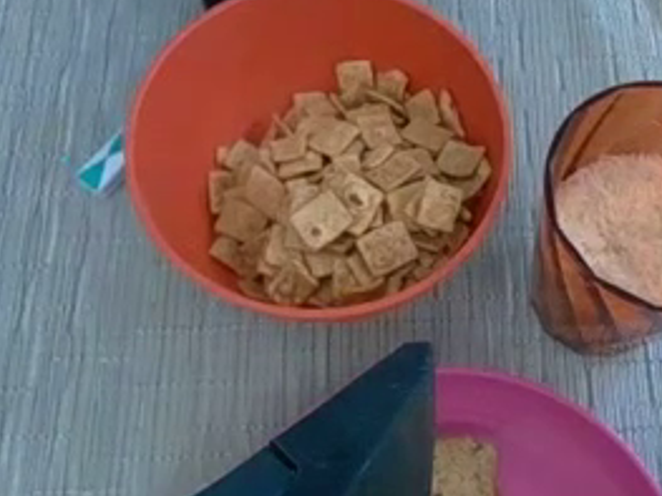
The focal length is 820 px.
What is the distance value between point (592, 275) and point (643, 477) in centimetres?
10.4

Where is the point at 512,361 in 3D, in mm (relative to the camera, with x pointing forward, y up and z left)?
(361, -51, -82)

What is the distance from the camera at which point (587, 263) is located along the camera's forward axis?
270mm

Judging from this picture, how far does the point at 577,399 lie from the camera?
352 millimetres

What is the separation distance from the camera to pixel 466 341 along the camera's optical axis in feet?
1.20

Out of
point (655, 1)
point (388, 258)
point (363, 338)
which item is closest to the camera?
point (388, 258)

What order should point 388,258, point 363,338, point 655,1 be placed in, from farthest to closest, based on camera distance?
point 655,1, point 363,338, point 388,258

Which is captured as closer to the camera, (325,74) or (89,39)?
(325,74)

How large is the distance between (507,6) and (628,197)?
0.555 feet

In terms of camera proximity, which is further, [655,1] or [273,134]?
[655,1]

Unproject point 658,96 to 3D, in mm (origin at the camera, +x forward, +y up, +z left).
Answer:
(288, 57, -122)

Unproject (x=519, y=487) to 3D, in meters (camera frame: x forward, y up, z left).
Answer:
(0.335, -0.101, -0.080)

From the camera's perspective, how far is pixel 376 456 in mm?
73

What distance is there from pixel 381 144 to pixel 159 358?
133 mm

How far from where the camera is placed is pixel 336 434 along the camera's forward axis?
78mm

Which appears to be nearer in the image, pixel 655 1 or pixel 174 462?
pixel 174 462

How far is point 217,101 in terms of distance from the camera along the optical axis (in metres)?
0.38

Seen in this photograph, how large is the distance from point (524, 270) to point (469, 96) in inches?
3.42

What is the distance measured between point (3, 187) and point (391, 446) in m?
0.37

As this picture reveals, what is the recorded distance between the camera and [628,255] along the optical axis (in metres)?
0.30

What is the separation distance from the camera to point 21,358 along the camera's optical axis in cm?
38.0

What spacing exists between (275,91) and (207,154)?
4.3cm

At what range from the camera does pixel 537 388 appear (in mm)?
331
